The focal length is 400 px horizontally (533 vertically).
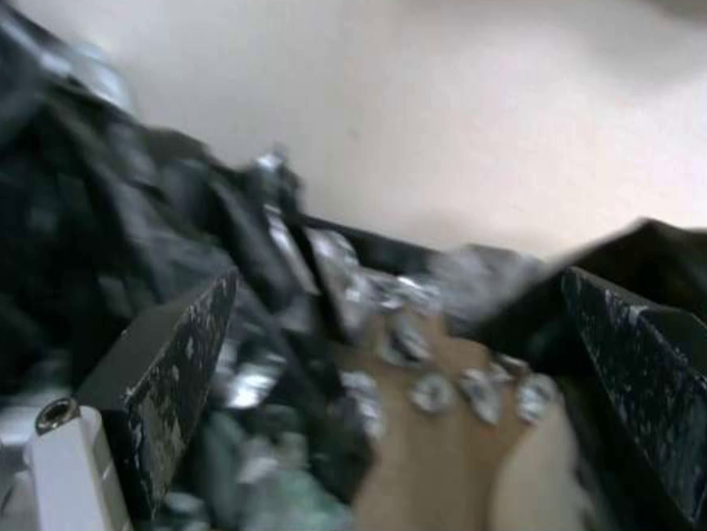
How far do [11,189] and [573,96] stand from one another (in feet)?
1.66

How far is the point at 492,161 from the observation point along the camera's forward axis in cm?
47.5

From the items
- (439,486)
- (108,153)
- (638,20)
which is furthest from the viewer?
(439,486)

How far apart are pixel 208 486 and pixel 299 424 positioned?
0.07 meters

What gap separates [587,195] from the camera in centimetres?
49.2

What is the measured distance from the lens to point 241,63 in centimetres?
43.1

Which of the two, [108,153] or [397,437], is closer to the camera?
[108,153]

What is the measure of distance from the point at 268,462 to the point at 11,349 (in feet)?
0.63

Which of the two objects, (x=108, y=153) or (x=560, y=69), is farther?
(x=560, y=69)

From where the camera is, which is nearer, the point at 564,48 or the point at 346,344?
the point at 564,48

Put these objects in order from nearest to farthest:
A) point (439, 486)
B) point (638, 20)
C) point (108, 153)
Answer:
point (108, 153) < point (638, 20) < point (439, 486)

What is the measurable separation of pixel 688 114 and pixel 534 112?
0.538 feet

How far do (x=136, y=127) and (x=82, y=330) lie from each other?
12.5cm

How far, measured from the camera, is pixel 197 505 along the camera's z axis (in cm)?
34.4

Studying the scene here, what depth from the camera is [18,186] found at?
0.28 metres

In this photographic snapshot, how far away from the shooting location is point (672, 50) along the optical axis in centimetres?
38.4

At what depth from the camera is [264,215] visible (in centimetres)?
39.0

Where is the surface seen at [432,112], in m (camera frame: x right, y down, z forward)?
(0.090, -0.129, 0.447)

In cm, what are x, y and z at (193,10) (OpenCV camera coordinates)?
(-16.1, -19.3, 40.2)

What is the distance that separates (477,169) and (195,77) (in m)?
0.34

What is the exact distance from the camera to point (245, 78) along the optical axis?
440 mm

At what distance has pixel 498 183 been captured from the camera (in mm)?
495

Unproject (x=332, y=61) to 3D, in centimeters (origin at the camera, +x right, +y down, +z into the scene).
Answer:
(-2.3, -16.2, 42.1)
